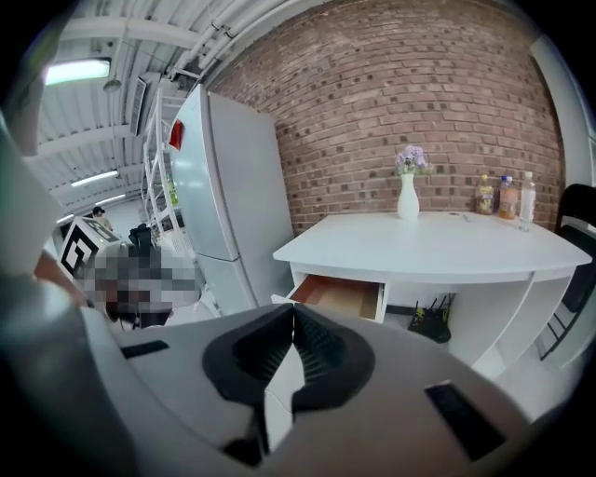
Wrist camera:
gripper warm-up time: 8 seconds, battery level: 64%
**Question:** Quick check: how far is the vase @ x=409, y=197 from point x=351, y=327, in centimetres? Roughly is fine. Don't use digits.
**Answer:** sixty-nine centimetres

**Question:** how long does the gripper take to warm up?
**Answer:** 8 seconds

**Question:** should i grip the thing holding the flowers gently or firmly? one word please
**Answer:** gently

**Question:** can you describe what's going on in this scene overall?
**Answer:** a gripper is in the foreground, facing a desk with an open drawer, some flowers and a few bottles on top. there's a tall fridge beside it and a brick wall behind. off to the left the room stretches back under ceiling lights, with part of it pixelated.

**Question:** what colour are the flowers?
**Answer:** light purple

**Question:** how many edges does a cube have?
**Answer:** a cube has 12 edges.

